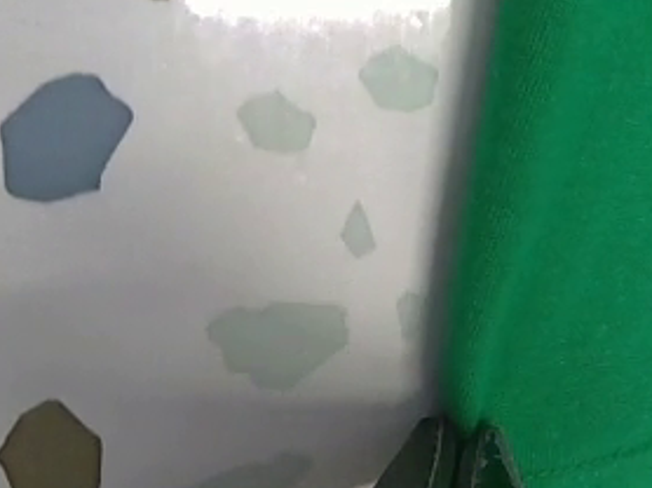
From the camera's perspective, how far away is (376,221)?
12.6 centimetres

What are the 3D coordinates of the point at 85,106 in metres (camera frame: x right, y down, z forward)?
(-0.025, -0.015, 0.107)

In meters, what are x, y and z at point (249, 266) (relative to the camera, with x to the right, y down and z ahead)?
(-0.009, 0.003, 0.123)

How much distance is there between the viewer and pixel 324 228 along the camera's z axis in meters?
0.124

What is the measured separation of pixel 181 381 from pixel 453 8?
0.061 meters

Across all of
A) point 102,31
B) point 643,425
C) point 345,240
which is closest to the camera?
point 102,31

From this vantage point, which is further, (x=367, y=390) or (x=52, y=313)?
(x=367, y=390)

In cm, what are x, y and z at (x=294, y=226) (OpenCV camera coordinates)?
(-0.4, -0.2, 12.2)

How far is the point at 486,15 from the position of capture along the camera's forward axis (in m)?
0.116

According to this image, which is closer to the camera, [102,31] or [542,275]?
[102,31]

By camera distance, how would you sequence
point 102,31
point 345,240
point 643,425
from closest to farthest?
point 102,31 → point 345,240 → point 643,425

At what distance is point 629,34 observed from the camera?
0.396 feet

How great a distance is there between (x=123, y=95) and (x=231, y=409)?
4.8cm

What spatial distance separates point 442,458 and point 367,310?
2.5cm

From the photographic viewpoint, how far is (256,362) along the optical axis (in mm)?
130

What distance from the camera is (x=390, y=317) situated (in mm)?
134

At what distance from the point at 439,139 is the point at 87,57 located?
0.145 ft

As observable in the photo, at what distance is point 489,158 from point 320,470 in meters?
0.056

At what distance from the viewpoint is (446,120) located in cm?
12.2

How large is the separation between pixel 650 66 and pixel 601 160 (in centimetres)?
1.5

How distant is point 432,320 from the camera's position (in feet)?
0.451

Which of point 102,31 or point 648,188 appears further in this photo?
point 648,188

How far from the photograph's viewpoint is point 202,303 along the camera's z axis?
123mm
